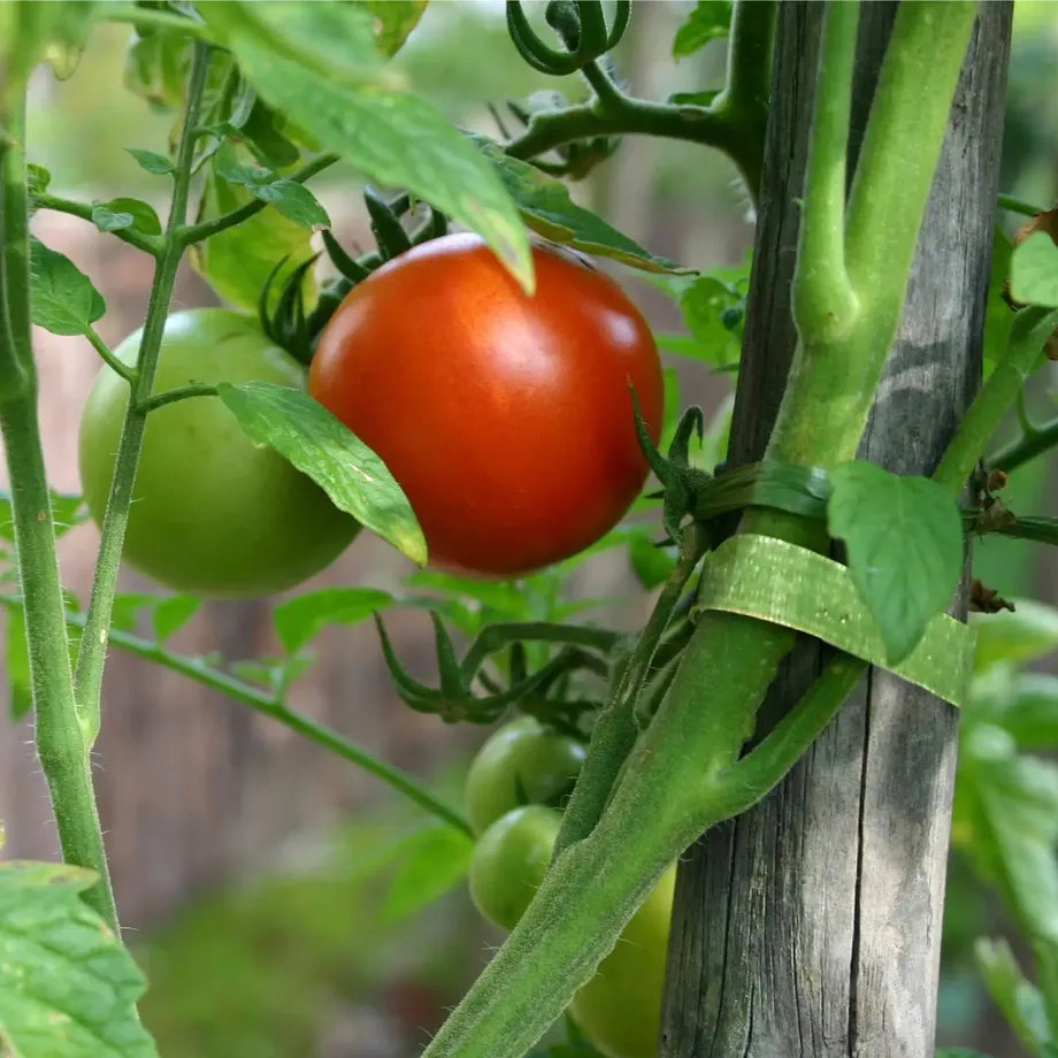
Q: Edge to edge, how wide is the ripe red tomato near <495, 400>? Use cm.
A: about 7.0 centimetres
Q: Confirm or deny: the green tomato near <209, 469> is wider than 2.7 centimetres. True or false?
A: true
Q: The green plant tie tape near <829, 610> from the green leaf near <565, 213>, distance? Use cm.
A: about 10.1 centimetres
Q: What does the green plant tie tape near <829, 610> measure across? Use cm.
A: about 1.3 centimetres
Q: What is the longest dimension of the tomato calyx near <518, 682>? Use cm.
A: about 5.1 centimetres
